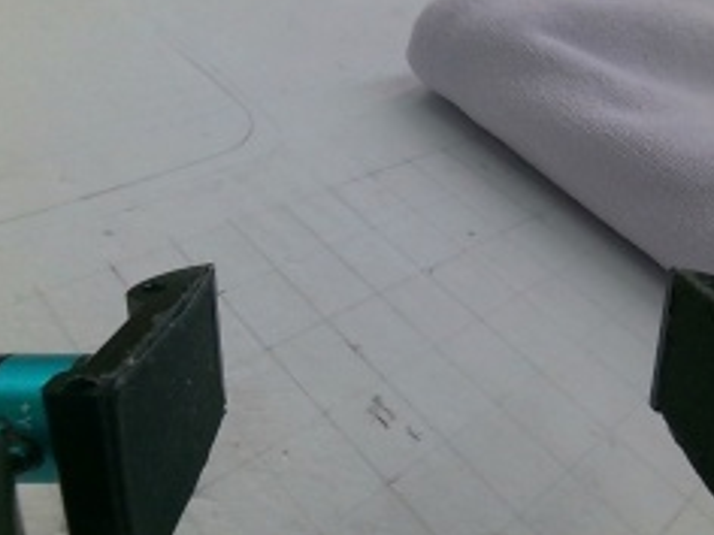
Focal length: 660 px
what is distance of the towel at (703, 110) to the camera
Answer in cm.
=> About 23.1 cm from the camera.
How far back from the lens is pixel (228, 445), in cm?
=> It's 14.9 cm away.
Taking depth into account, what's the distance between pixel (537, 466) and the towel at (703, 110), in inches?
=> It comes to 5.9 in.
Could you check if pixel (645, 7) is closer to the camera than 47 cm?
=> yes
